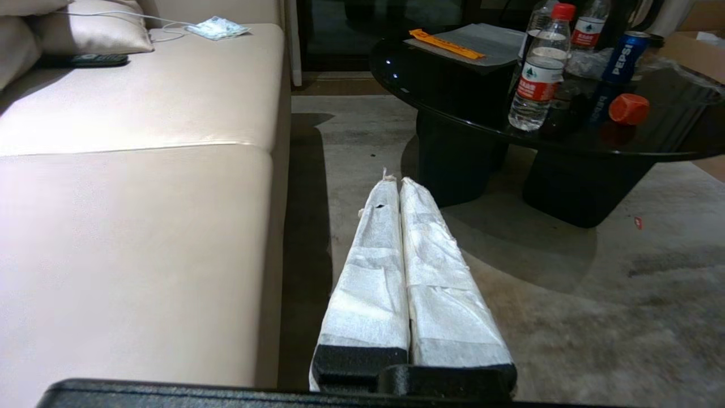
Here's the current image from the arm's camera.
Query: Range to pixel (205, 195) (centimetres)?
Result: 52.0 cm
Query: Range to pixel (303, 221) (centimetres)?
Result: 112.9 cm
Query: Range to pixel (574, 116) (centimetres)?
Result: 77.6 cm
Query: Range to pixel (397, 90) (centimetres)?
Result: 84.3 cm
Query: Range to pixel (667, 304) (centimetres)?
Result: 94.4 cm
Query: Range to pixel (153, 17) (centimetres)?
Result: 113.1 cm
